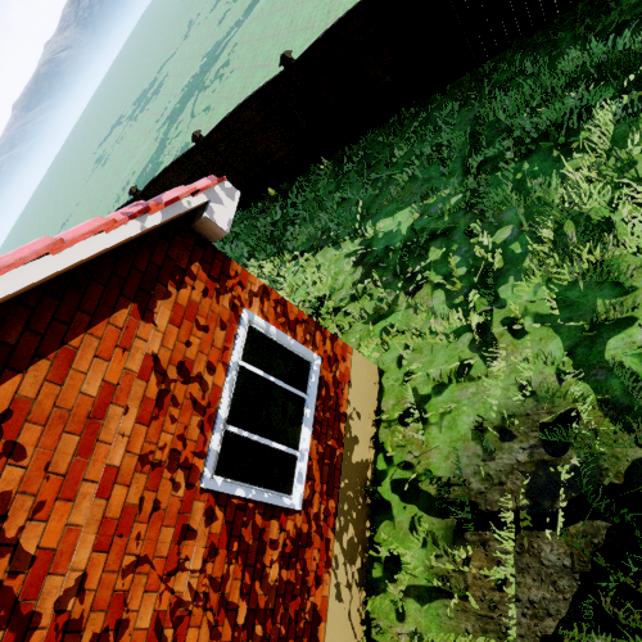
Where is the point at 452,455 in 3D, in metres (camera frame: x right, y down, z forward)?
(1.77, 1.81, 5.31)

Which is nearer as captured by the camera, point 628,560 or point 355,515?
point 628,560

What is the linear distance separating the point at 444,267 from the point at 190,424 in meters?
4.95

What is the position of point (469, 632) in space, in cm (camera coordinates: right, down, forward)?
(164, 345, 420)

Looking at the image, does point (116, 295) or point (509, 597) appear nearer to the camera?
point (116, 295)

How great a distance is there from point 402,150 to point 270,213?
407 cm

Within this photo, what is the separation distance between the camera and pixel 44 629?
2.64 m

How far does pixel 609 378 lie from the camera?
459 centimetres

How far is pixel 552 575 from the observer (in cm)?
399

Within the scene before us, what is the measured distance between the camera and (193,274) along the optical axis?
174 inches

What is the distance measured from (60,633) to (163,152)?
26.4 metres

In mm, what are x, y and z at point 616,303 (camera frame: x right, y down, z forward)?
(3596, -197, 4889)

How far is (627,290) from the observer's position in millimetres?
4941

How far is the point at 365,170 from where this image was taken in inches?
396

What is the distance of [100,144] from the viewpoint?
4895 centimetres

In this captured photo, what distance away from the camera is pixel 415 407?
19.7ft

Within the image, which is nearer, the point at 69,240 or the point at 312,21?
the point at 69,240

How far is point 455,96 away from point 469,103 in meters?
0.56

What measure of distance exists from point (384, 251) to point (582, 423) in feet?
15.8

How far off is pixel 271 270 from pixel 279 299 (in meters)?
5.23

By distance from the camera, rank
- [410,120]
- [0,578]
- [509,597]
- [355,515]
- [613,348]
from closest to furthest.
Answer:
[0,578]
[509,597]
[613,348]
[355,515]
[410,120]

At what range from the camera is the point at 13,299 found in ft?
10.2

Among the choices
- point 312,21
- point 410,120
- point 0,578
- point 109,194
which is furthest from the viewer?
point 109,194
